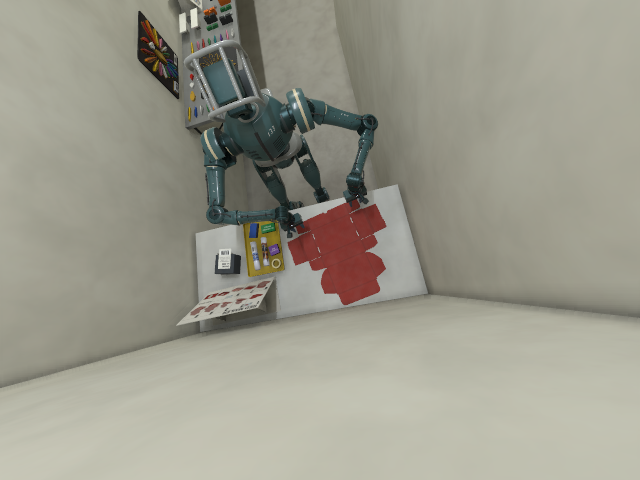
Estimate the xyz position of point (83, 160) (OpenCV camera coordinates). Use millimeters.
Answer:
(-958, -322, 921)

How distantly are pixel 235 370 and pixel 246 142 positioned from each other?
92.1 centimetres

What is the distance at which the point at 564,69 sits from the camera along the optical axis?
0.950 feet

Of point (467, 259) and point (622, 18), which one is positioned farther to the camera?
point (467, 259)

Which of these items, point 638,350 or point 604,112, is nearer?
point 638,350

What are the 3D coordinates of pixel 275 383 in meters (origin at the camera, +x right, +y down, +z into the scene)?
(-0.052, 0.168, 0.266)

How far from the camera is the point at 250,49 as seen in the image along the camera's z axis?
9.118 ft

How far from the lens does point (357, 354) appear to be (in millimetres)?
324

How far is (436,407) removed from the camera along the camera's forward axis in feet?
0.526

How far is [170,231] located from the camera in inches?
50.39

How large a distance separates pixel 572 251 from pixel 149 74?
6.656 ft

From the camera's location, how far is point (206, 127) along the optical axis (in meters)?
1.883

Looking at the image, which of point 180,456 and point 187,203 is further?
point 187,203

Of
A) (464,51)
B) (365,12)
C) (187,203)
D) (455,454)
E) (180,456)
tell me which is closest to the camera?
(455,454)

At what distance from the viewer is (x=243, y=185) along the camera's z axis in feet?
7.678

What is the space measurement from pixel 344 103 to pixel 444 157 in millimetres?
2073

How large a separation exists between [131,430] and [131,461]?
0.067 meters

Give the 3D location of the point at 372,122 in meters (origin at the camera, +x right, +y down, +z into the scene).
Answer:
(0.243, -0.543, 1.051)

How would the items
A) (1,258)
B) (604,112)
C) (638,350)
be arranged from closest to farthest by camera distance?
(638,350) < (604,112) < (1,258)

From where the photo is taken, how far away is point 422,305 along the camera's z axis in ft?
2.454

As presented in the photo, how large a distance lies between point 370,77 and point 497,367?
166.1 cm

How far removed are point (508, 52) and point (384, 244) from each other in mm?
910

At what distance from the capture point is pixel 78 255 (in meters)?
0.836
